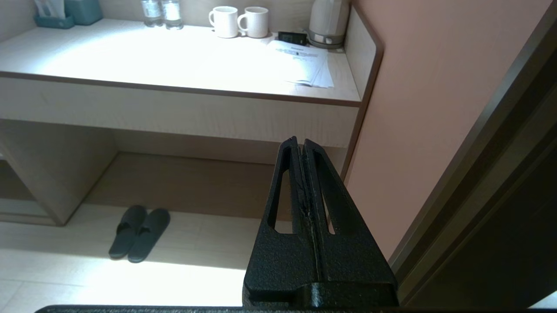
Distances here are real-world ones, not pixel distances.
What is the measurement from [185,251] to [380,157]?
0.957 metres

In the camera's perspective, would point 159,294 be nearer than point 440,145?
No

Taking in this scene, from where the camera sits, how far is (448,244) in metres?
0.375

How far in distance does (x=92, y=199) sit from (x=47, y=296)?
0.458 meters

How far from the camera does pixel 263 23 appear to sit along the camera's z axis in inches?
41.86

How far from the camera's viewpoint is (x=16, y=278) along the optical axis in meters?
1.087

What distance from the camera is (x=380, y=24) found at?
70.7cm

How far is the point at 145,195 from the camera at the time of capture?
1.418 m

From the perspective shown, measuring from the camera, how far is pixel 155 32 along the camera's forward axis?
1.070 metres

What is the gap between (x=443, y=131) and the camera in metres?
0.365

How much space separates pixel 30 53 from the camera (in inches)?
33.63

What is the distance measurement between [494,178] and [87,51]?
3.580 ft

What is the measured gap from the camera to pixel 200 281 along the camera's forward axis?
3.698 ft

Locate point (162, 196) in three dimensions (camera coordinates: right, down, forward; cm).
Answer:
(-59.6, 20.0, 142.6)

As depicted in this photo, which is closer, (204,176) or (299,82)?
(299,82)

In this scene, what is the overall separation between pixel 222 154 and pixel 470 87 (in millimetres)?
1405

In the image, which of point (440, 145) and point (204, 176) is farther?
point (204, 176)

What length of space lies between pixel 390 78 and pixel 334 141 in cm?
27.8

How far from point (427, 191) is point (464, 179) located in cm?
8.6

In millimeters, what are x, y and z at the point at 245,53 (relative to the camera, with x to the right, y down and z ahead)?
(-122, -351, 964)

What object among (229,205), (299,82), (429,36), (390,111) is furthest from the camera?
(229,205)

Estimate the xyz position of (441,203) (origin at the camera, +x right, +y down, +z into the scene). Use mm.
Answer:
(196, 57, 345)

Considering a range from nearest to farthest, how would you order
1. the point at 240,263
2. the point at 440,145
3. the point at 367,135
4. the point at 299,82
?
the point at 440,145 < the point at 367,135 < the point at 299,82 < the point at 240,263
